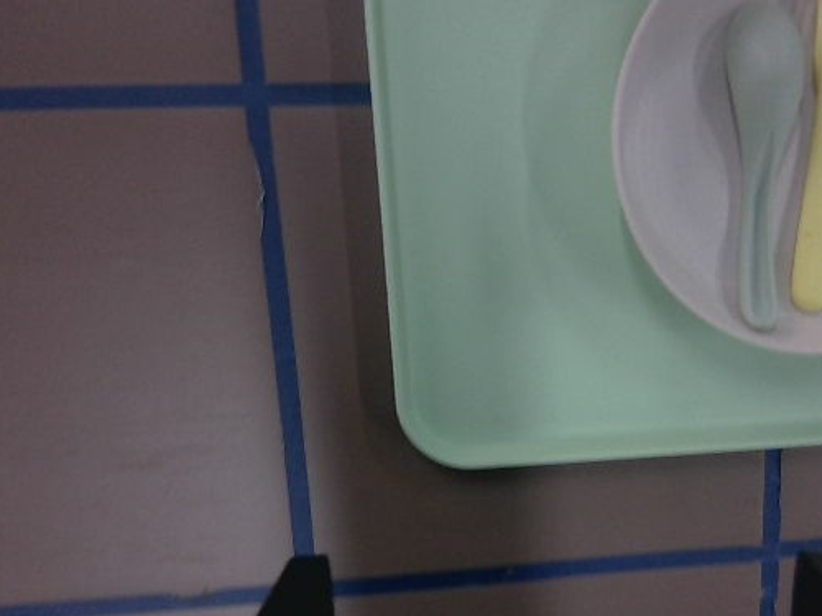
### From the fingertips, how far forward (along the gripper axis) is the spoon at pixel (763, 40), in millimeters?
about 217 mm

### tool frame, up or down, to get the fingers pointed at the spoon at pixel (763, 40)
up

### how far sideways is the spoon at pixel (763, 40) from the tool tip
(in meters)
right by 0.098 m

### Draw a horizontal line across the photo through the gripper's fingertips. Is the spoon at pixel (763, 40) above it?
yes

